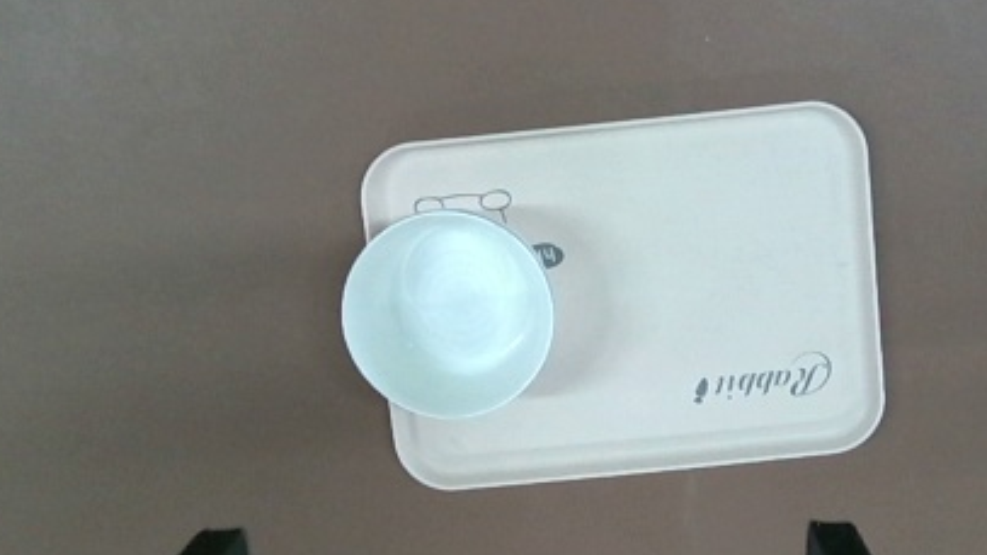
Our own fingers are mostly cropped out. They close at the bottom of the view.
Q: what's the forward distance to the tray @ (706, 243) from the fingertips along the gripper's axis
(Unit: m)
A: Roughly 0.412 metres.
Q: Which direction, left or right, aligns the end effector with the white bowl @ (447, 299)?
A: Left.
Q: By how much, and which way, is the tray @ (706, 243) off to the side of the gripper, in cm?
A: 8.0 centimetres to the right.
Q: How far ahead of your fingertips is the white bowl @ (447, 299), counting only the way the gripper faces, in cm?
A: Roughly 40.1 centimetres.
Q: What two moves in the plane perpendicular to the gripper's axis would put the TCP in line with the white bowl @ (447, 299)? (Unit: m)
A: 0.078 metres to the left, 0.040 metres down.
